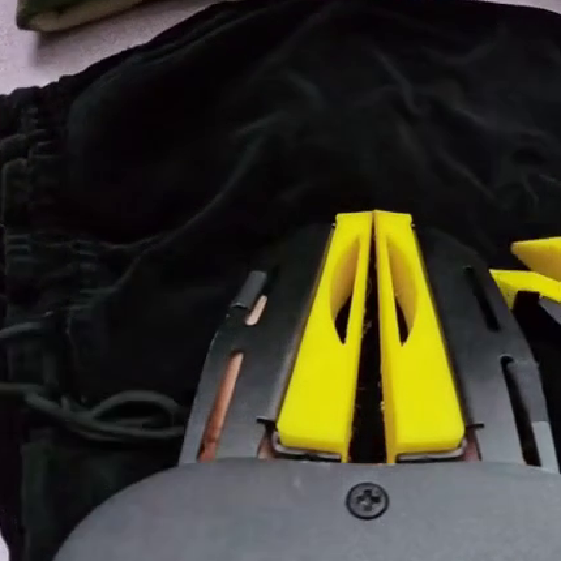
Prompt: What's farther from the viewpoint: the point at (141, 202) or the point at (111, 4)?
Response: the point at (111, 4)

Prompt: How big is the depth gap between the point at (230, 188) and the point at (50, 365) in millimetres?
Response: 34 millimetres

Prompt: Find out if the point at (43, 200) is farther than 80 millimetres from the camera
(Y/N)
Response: Y

